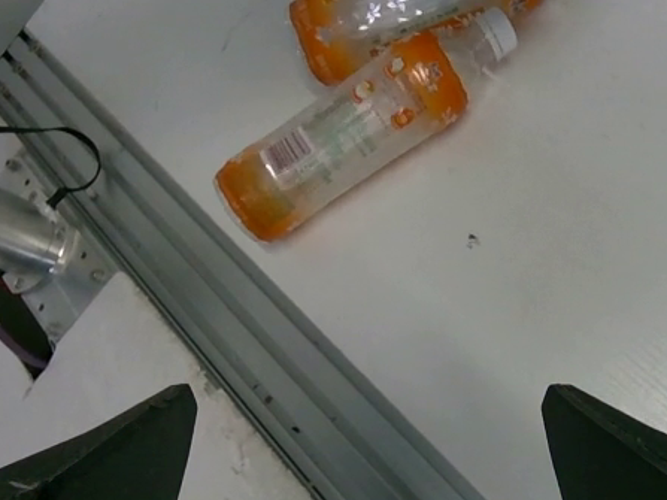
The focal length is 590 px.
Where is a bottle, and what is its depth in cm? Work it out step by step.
Location: (412, 91)
Endpoints: (236, 216), (509, 21)
Size in pixels = sqrt((509 - 236)^2 + (216 - 21)^2) = 335 px
Real size ≈ 22.3 cm
Distance = focal length * real size / size in pixels = 590 * 22.3 / 335 = 39.3 cm
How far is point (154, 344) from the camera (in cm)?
45.9
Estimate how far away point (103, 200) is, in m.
0.53
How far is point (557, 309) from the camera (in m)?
0.36
